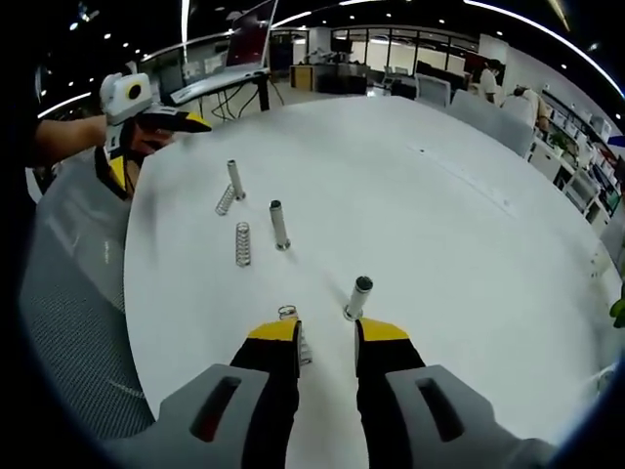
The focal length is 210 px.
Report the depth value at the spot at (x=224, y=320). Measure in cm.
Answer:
~16.0 centimeters
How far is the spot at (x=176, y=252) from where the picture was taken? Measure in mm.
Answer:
~208 millimeters
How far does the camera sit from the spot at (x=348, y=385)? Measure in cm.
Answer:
~12.7 centimeters
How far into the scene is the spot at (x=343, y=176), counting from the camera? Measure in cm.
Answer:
~31.4 centimeters
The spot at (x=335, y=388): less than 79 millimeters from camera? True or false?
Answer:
false
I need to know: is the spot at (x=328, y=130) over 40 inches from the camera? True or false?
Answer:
false
